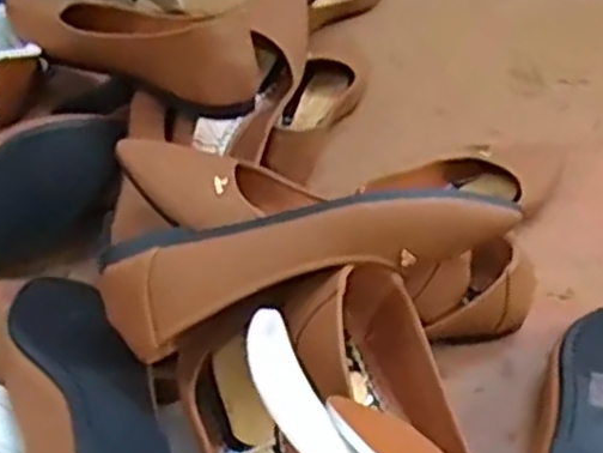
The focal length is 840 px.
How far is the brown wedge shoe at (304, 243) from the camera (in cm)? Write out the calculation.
Edge pixels: (121, 337), (505, 202)
Physical size across the line of sight ≈ 23.7 cm
Apparent size = sqrt((505 - 121)^2 + (337 - 202)^2) = 407 px
Distance = focal length * physical size / apparent size = 840 * 23.7 / 407 = 48.9 cm
